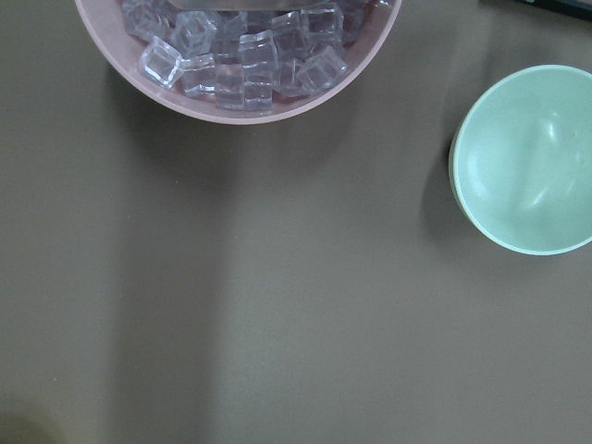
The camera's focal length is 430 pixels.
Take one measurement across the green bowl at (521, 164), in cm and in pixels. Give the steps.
Physical size ≈ 12.9 cm
Edges: (520, 71), (520, 252)
Size in the image = 252 − 71 = 181 px
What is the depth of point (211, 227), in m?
0.359
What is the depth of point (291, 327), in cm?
37.0
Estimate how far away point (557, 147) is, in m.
0.348
